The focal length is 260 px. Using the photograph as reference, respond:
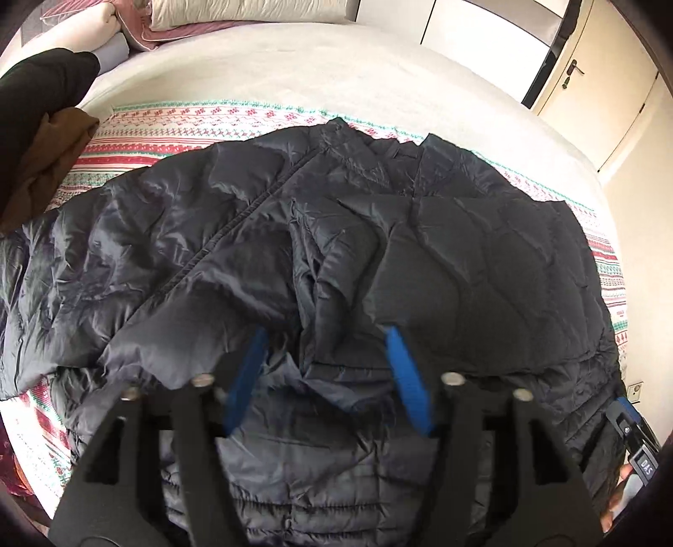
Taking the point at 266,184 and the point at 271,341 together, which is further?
the point at 266,184

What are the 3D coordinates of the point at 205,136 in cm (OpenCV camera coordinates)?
(-15.9, -17.0, 27.3)

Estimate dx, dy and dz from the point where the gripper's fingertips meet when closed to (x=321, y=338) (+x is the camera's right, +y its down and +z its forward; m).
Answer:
(-0.004, 0.003, 0.007)

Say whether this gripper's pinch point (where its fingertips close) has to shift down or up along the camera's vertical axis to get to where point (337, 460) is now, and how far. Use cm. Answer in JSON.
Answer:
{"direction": "down", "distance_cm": 6.4}

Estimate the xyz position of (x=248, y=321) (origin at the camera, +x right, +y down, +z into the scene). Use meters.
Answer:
(-0.045, 0.030, 0.139)

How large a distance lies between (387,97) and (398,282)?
409mm

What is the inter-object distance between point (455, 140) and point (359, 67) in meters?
0.306

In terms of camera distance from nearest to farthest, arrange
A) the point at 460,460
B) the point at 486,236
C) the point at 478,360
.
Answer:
the point at 460,460 < the point at 478,360 < the point at 486,236

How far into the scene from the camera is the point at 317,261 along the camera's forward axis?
0.166 m

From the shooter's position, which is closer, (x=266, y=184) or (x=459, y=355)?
(x=459, y=355)

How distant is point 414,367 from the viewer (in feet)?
0.283

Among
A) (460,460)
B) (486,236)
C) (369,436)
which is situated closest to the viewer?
(460,460)

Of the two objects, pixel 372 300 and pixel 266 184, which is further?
pixel 266 184

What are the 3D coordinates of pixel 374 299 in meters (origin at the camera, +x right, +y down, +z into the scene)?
(0.029, 0.019, 0.159)

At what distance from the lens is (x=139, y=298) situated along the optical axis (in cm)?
12.7

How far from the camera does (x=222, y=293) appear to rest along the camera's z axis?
144mm

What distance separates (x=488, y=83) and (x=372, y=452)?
4.022 feet

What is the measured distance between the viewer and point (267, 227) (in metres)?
0.176

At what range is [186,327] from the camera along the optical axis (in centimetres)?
12.4

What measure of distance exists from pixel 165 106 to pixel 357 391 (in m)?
0.489

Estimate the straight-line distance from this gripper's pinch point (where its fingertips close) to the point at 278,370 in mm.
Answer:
34

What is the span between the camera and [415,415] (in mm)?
76

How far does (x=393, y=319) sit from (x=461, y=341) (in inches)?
2.12

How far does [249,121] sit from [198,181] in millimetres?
159

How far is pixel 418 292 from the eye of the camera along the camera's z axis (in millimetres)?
164

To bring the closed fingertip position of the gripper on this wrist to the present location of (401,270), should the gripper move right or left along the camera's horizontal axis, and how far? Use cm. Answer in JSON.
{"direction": "right", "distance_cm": 5.0}

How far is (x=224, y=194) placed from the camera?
19.1 cm
